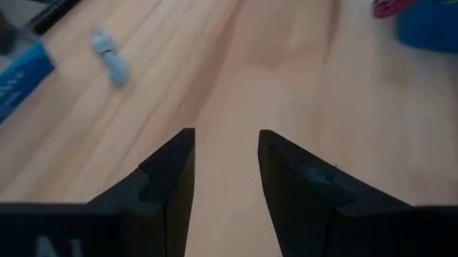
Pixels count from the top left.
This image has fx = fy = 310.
the blue bin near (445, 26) alignment move from the gripper's centerline (millimetres) = right 264 and up 7
